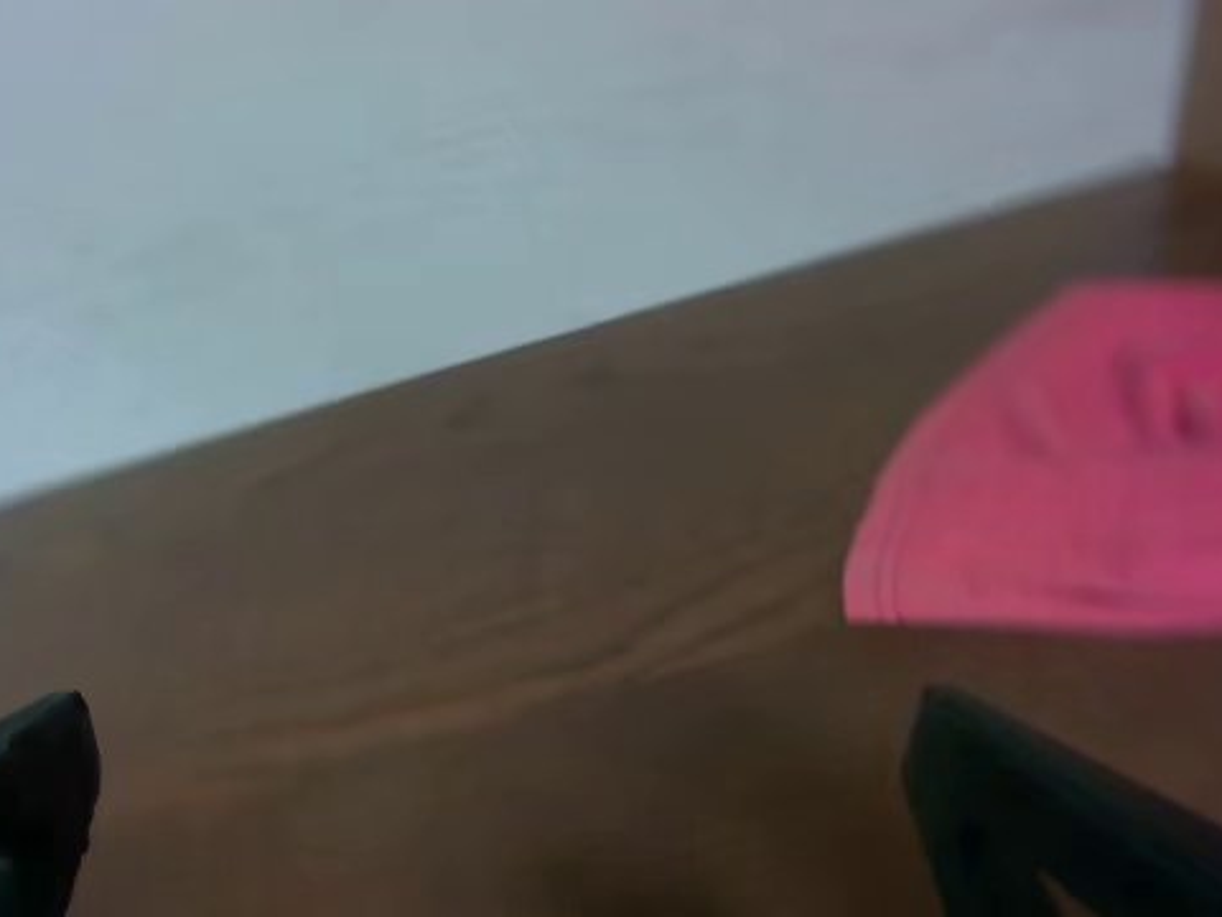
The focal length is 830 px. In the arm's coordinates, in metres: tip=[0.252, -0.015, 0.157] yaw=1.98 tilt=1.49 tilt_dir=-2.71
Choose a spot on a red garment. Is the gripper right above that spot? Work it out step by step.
Red garment: at (1113, 472)
Where the gripper would land: below the image
Gap right in the image ≈ 0.220 m
Gap up in the image ≈ 0.227 m
Image right, in the arm's axes = (cos(yaw), sin(yaw)) = (cos(1.98), sin(1.98)) = (-0.398, 0.917)
Image up, in the arm's axes = (-sin(yaw), cos(yaw)) = (-0.917, -0.398)
Move = gap right × image right + gap up × image up = 0.220 × (-0.398, 0.917) + 0.227 × (-0.917, -0.398) = (-0.296, 0.111) m
New position = tip + move = (0.252, -0.015) + (-0.296, 0.111) = (-0.044, 0.096) m
Distance to move = √((-0.296)² + 0.111²) = 0.316 m
Lined up (within 0.02 m)? 0.316 ≥ 0.02, so no
